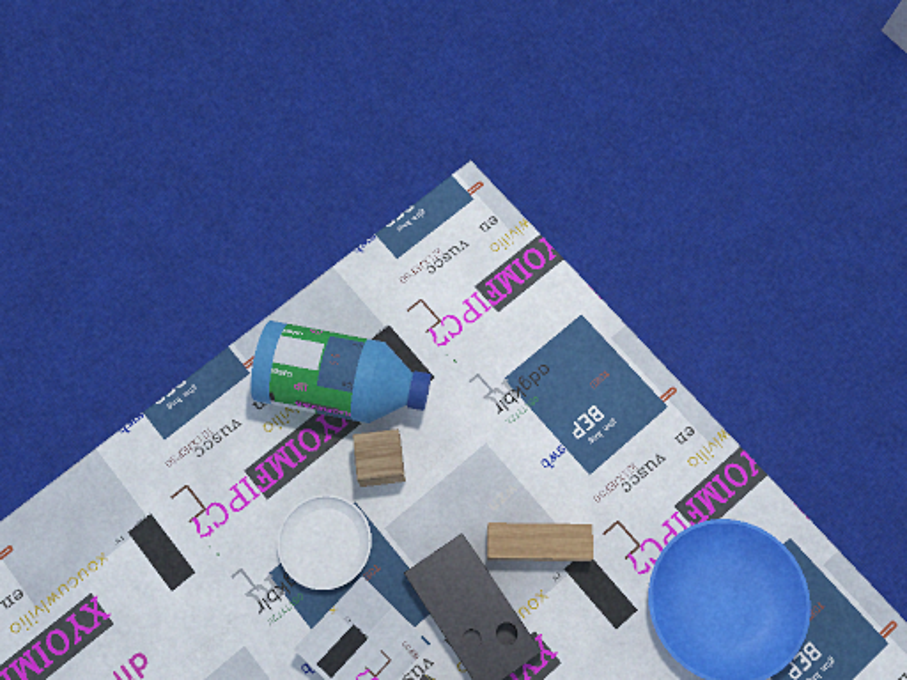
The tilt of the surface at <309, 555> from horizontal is 0°.
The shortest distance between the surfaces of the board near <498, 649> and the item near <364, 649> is 0.01 meters.
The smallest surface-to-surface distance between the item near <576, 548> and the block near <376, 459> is 0.07 meters.
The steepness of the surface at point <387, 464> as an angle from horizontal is 1°.
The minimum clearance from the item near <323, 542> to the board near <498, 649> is 0.03 meters.
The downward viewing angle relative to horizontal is 73°.
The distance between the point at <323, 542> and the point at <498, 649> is 0.16 meters.
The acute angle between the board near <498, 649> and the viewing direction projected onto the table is 34°.
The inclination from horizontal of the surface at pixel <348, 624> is 22°.
